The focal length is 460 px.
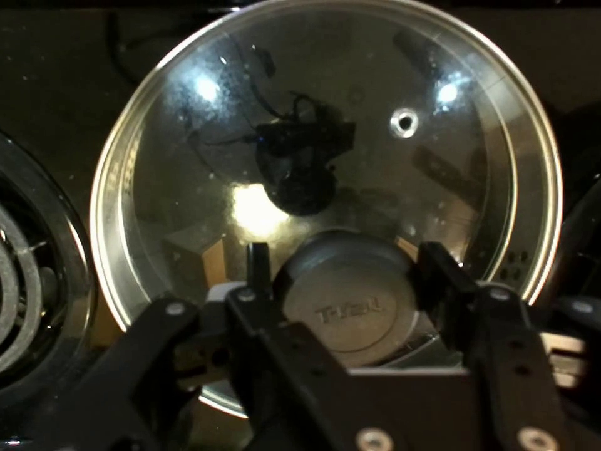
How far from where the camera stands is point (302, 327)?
10.2cm

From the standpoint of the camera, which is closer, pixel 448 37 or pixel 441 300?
pixel 441 300

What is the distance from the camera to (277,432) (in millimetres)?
81

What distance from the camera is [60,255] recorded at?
0.22 m

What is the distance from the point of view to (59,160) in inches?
8.32

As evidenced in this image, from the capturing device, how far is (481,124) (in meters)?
0.21

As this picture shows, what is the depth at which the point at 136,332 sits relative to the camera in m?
0.10

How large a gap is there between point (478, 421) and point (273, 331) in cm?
4.2

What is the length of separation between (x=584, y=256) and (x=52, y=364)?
0.29 metres

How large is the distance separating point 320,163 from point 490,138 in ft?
0.25

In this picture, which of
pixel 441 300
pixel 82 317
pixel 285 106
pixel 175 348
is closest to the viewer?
pixel 175 348

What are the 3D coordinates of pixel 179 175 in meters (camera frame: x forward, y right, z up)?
(0.217, -0.058, 0.024)

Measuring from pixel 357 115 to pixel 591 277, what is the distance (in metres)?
0.15

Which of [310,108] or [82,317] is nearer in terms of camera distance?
[310,108]

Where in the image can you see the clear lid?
(361,69)

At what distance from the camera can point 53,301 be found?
23.0 centimetres

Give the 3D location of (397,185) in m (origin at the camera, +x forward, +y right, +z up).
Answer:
(0.231, 0.047, 0.020)

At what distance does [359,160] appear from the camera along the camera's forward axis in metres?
0.23
